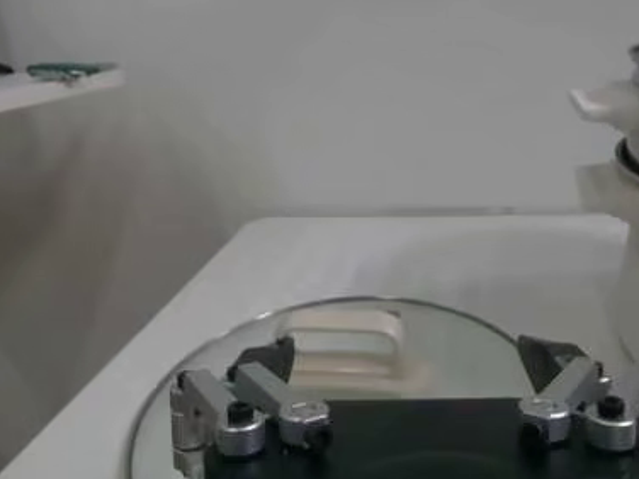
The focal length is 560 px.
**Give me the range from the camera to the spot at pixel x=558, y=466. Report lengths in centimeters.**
13.6

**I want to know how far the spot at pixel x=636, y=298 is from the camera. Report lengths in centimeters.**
36.3

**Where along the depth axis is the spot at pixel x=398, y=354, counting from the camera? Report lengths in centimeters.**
36.6

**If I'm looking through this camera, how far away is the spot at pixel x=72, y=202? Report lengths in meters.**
0.867

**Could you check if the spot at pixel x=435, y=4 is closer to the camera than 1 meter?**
Yep.

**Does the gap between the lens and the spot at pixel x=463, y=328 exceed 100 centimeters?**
Nope.

